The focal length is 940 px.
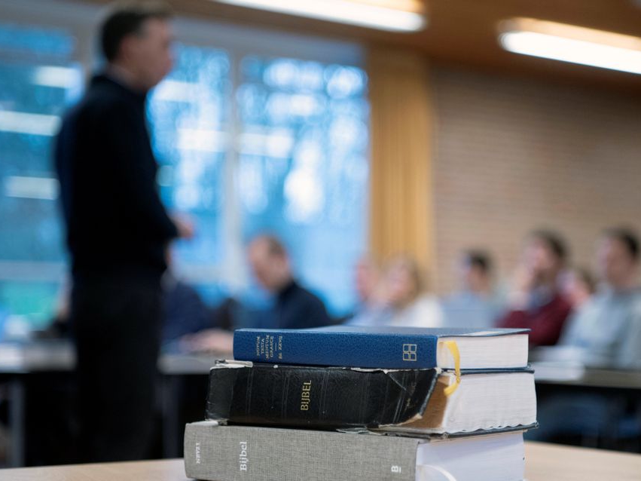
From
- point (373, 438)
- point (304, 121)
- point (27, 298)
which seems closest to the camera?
point (373, 438)

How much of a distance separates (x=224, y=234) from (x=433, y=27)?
2.43m

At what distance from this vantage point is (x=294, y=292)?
453 centimetres

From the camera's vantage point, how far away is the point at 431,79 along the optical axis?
8707mm

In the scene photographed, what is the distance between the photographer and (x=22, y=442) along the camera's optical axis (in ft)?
12.1

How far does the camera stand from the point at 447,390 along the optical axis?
85 centimetres

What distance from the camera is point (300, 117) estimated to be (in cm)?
821

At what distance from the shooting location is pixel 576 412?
409 centimetres

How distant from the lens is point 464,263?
722 centimetres

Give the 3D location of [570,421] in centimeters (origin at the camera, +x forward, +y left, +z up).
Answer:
(407, -109, -79)

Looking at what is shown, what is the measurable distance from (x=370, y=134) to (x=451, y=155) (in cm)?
95

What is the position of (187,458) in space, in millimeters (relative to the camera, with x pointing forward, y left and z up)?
(988, 140, -228)

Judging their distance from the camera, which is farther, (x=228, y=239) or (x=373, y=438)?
(x=228, y=239)

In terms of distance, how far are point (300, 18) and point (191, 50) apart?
0.96 meters

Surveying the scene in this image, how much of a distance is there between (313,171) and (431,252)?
1.33 m

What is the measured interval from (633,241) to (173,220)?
3.08 metres

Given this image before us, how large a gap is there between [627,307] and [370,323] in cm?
185

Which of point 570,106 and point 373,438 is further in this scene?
point 570,106

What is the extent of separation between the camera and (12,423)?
3673 millimetres

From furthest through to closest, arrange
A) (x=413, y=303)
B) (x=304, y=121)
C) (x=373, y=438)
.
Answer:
(x=304, y=121) → (x=413, y=303) → (x=373, y=438)

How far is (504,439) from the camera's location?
0.95m

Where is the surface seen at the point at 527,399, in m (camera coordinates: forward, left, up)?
(0.97, -0.21, -0.17)
